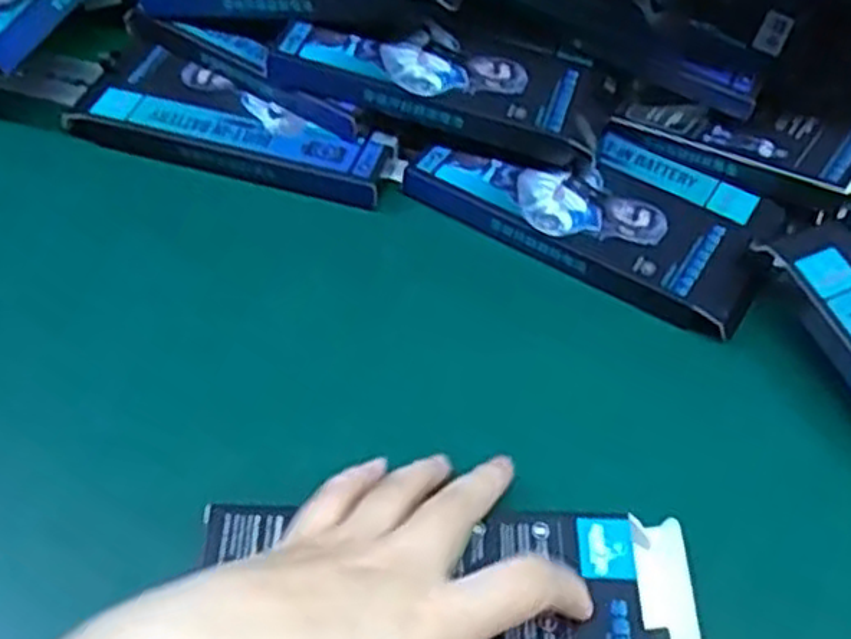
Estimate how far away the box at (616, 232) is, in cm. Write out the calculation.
Edge pixels: (425, 151), (756, 294)
Actual size ≈ 19.1 cm
Size in the image = √((756 - 425)² + (294 - 151)²) = 361 px
Focal length ≈ 910 px
Depth = focal length · actual size / size in the image = 910 · 19.1 / 361 = 48.1 cm
